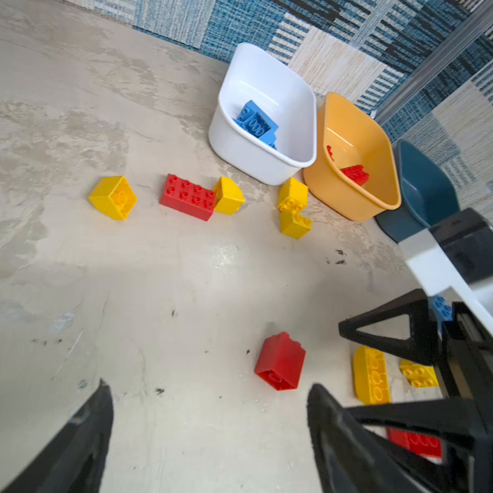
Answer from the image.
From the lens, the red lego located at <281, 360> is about 26.8 cm away.
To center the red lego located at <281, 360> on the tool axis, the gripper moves 7.2 cm to the right and 13.2 cm down.
